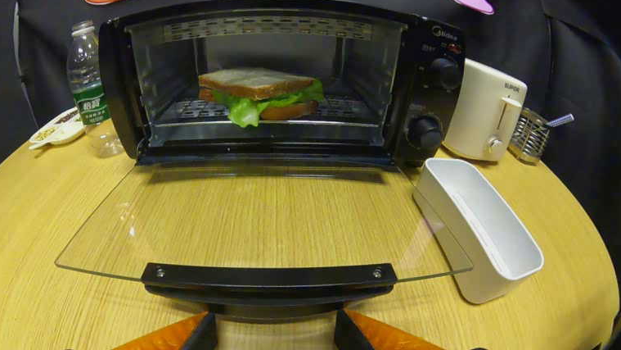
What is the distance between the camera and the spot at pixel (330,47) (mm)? 383 millimetres
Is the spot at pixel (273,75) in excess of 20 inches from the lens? No
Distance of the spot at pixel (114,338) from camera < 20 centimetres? Yes
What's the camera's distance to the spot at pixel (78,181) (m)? 0.223 metres
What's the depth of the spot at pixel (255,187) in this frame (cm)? 23.4 centimetres
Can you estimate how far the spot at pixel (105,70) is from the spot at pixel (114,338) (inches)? 9.7 inches
